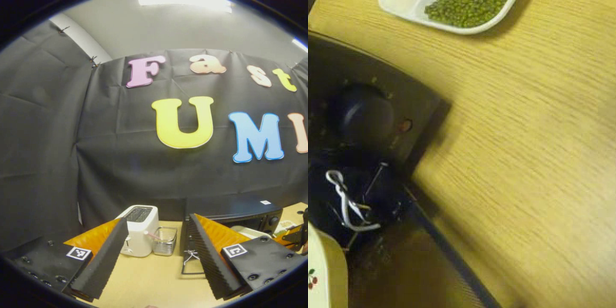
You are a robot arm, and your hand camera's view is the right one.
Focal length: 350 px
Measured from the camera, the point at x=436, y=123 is 272 millimetres away.
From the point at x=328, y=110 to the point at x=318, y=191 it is 76 millimetres.
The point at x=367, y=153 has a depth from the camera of 231 millimetres.
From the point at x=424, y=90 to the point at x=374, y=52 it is 119 millimetres.
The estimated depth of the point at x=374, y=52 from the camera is 316 millimetres.
